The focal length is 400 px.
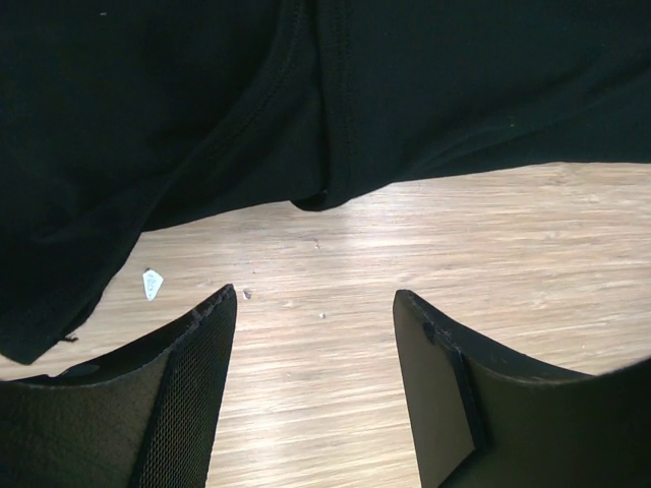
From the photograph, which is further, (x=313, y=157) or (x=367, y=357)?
(x=367, y=357)

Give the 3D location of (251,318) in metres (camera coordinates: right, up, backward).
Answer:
(-0.041, -0.040, -0.218)

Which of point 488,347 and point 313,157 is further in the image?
point 313,157

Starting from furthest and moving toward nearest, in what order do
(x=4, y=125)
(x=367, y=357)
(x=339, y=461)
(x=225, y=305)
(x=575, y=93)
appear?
(x=339, y=461) > (x=367, y=357) > (x=575, y=93) > (x=4, y=125) > (x=225, y=305)

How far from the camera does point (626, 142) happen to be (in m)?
0.228

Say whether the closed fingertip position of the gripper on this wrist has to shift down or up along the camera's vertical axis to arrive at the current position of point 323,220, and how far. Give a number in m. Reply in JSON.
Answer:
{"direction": "up", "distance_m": 0.032}

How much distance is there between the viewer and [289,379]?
9.46 inches

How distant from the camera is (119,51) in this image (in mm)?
156

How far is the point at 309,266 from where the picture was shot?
21.4 cm

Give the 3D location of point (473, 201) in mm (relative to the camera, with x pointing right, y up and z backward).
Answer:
(83, 25, -224)

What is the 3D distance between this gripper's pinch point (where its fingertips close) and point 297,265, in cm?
6.5

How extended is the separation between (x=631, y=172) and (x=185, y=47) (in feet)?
0.854

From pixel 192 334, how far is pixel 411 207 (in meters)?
0.148

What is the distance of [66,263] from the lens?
0.174 metres

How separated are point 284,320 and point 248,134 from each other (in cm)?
10.3

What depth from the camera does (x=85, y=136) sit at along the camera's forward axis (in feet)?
0.539

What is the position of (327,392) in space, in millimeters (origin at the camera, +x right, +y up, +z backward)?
(0, -93, -251)

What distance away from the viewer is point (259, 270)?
0.208 meters

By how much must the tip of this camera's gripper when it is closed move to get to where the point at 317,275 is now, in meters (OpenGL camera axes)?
(-0.001, 0.003, -0.068)

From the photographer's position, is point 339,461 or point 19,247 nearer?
point 19,247

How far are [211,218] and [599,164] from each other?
8.85 inches

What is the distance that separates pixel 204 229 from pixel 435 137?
0.398 ft

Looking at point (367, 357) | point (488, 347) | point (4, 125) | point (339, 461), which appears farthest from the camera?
point (339, 461)

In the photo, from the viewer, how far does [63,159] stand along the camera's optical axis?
16.5 cm

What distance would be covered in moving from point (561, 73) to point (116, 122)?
0.213 meters

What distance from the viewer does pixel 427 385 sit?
104 mm

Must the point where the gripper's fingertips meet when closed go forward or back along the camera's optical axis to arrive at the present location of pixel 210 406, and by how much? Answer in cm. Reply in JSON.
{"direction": "back", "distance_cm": 3.8}
